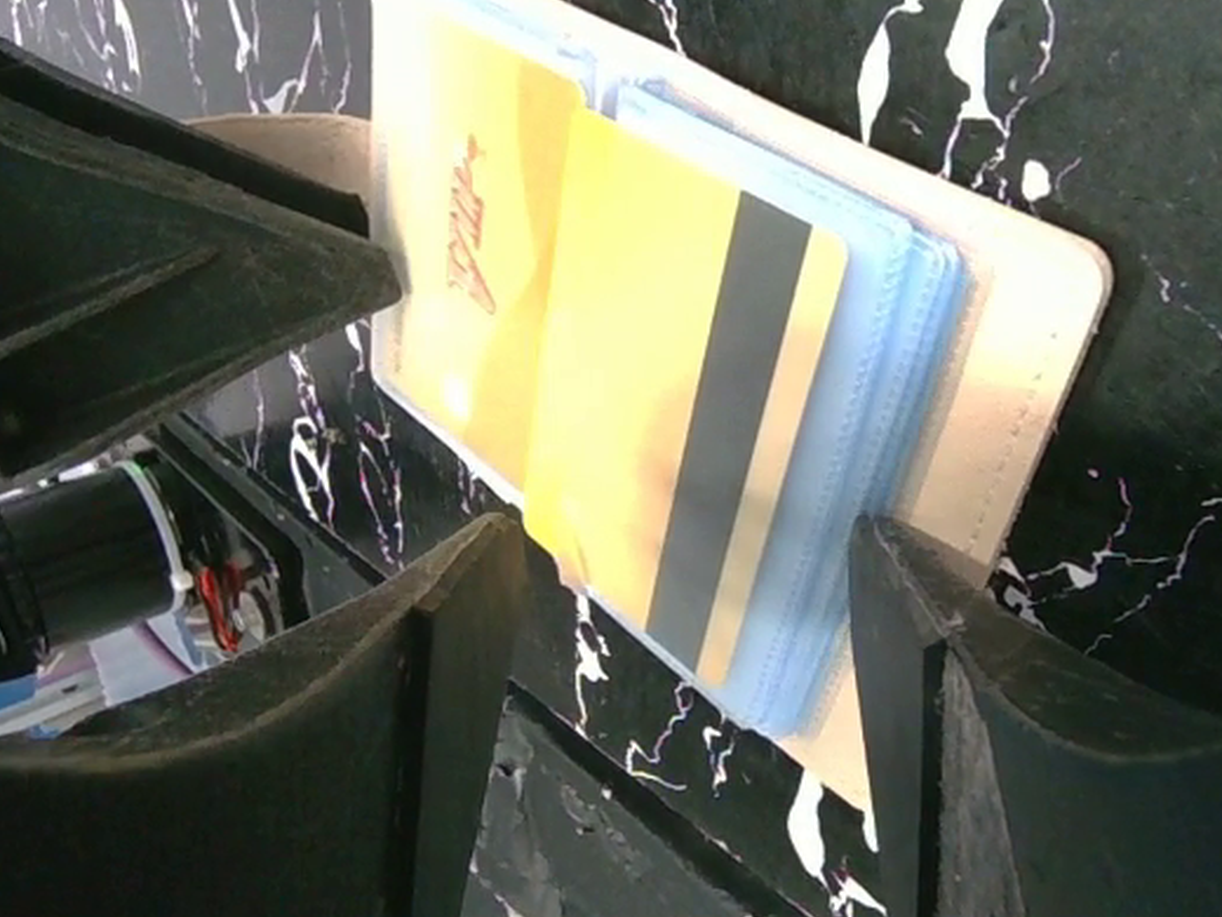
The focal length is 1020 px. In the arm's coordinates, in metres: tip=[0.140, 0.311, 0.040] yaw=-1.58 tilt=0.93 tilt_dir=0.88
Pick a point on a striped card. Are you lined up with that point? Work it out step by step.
Striped card: at (689, 384)
Going straight down, the gripper lands at: (757, 504)
Error right in the picture ~ -0.014 m
Error up in the picture ~ 0.017 m
Picture right, in the arm's axes = (cos(yaw), sin(yaw)) = (cos(-1.58), sin(-1.58)) = (-0.009, -1.000)
Picture up, in the arm's axes = (-sin(yaw), cos(yaw)) = (1.000, -0.009)
Move = error right * picture right + error up * picture up = -0.014 * (-0.009, -1.000) + 0.017 * (1.000, -0.009) = (0.017, 0.014) m
Goal = tip + move = (0.140, 0.311) + (0.017, 0.014) = (0.157, 0.325) m
Distance to move = sqrt(0.017**2 + 0.014**2) = 0.022 m
Lined up (within 0.02 m)? 0.022 >= 0.02, so no
